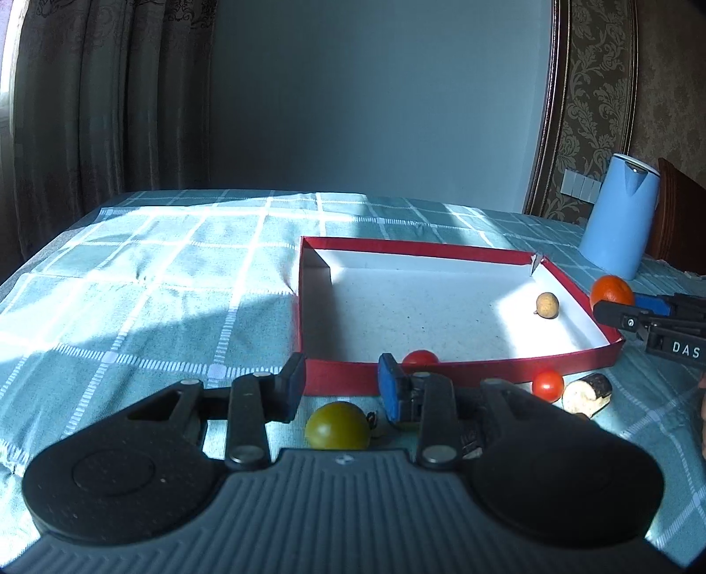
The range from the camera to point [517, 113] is 0.943 m.
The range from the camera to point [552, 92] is 0.799 m.
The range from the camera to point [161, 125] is 0.918 m.
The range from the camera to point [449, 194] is 1.147 m.
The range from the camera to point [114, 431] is 0.057 m.
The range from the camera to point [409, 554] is 0.035 m.
